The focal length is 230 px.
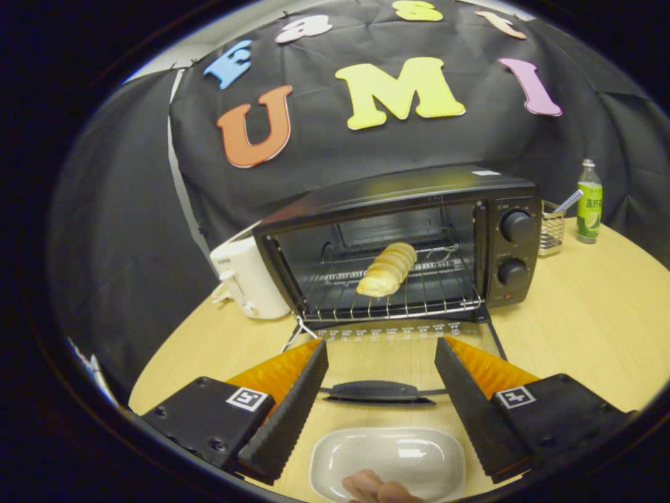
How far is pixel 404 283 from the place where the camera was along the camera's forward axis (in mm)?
296

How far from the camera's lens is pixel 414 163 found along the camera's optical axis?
1.776ft

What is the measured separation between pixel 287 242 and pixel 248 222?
0.512 metres

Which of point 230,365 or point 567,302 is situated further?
point 230,365

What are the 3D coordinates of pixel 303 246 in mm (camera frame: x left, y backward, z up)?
(48, -335, 8)

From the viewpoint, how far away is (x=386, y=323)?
292 millimetres

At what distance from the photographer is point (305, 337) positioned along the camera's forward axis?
0.984ft

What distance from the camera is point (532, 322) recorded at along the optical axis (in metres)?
0.183

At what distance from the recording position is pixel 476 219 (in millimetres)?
182

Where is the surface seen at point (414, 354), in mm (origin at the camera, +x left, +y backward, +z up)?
(-86, -224, -139)

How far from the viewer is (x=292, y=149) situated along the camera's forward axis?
609mm

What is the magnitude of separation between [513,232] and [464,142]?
1.604 ft

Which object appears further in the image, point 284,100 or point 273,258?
point 284,100

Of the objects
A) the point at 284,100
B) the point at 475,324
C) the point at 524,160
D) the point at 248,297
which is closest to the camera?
the point at 475,324

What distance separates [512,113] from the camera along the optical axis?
14.86 inches

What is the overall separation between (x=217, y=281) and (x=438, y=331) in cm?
92.6

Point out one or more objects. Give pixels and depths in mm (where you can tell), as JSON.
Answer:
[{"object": "oven door", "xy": [391, 363], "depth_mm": 222}, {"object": "white plastic appliance", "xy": [247, 275], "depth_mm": 321}, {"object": "wire rack", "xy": [405, 293]}, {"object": "green-labelled bottle", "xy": [589, 202]}, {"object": "glossy white dish", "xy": [388, 457]}, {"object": "bread", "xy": [388, 269], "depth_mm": 261}]

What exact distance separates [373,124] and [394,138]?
8.0cm
